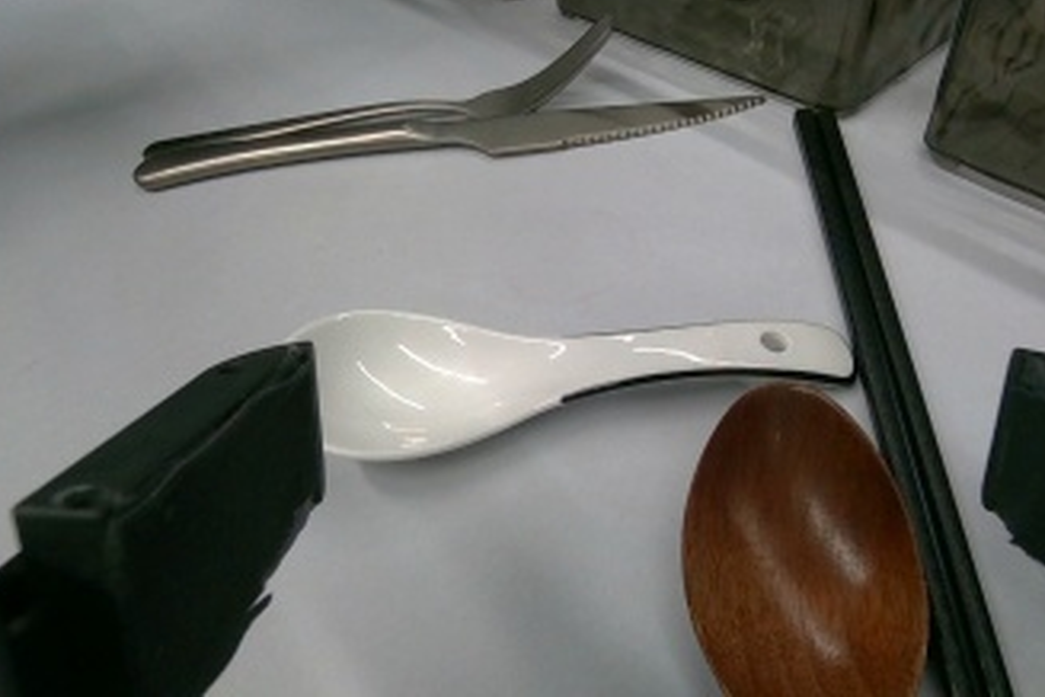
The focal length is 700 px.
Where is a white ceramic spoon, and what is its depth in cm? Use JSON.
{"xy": [429, 382], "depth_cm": 16.2}
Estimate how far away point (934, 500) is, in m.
0.137
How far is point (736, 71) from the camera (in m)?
0.246
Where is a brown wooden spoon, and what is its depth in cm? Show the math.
Location: (803, 577)
Edge pixels: (685, 540), (912, 540)
Span in pixels = 912 - 685 = 227 px
Real span ≈ 4.0 cm
Depth = focal length · real span / span in pixels = 700 · 4.0 / 227 = 12.3 cm
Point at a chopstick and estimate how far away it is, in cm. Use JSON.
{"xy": [969, 650], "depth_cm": 12.0}
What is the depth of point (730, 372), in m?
0.155
